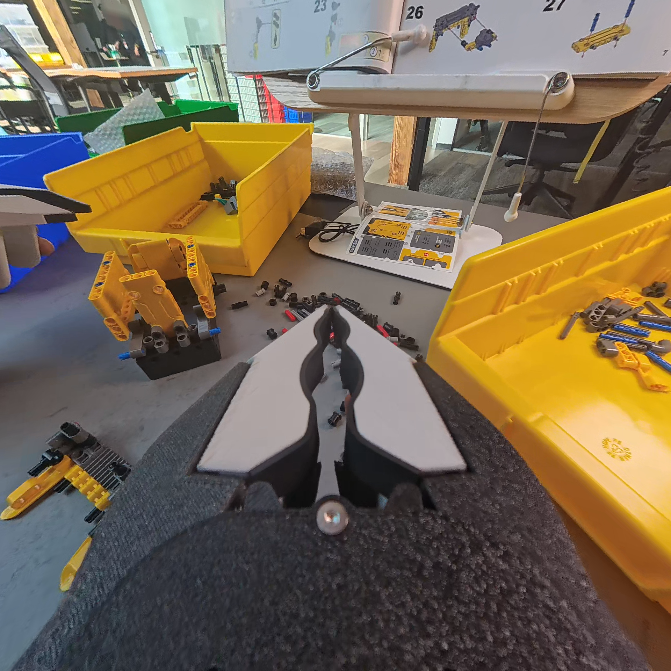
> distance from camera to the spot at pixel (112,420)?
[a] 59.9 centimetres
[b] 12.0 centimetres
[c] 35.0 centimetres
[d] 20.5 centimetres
d
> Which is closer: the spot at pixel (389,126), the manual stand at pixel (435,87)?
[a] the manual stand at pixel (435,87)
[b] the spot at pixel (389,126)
a
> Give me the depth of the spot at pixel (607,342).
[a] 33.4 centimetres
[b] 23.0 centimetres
b
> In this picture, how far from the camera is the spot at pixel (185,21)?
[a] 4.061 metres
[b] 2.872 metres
a
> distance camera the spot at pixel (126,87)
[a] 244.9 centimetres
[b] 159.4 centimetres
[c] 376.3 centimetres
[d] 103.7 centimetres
a
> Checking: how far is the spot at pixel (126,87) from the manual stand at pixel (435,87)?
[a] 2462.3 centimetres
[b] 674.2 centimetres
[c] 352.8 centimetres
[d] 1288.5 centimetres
c
